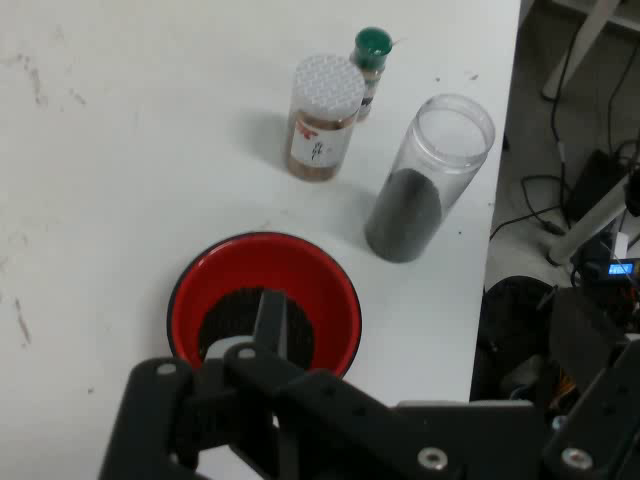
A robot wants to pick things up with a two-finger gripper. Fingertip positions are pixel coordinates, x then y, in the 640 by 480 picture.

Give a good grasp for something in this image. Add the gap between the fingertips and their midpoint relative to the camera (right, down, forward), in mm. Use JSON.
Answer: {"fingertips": [[396, 125], [492, 174]], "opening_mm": 84, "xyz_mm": [97, -71, 477]}

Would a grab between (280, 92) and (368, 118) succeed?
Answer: Yes

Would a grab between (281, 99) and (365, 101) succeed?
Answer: Yes

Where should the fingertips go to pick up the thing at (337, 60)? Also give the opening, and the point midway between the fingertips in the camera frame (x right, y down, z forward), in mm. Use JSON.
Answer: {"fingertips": [[280, 93], [369, 115]], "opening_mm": 85, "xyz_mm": [3, -125, 559]}

